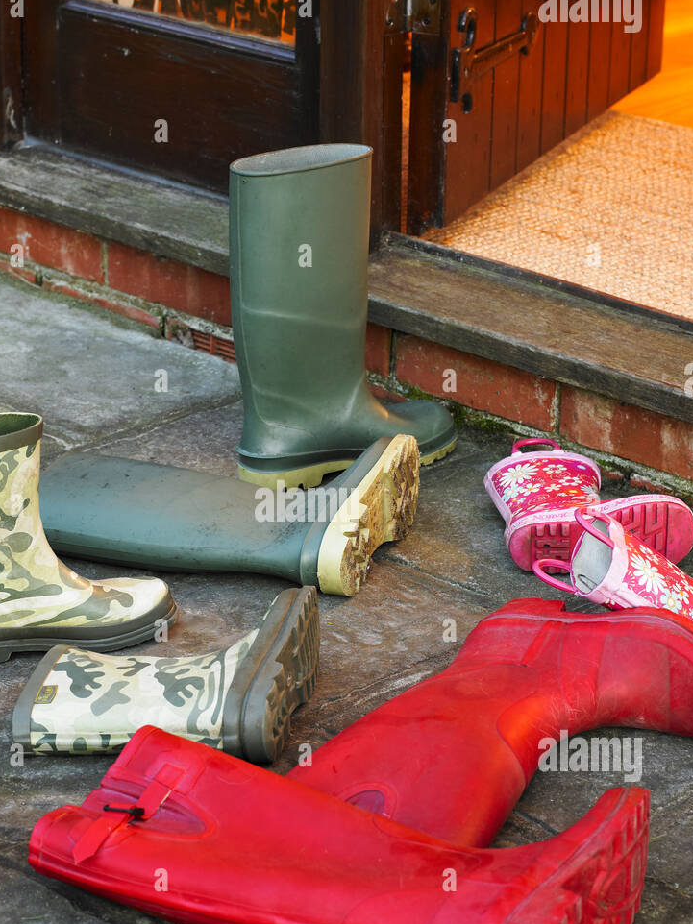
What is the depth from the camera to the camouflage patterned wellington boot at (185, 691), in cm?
201.0
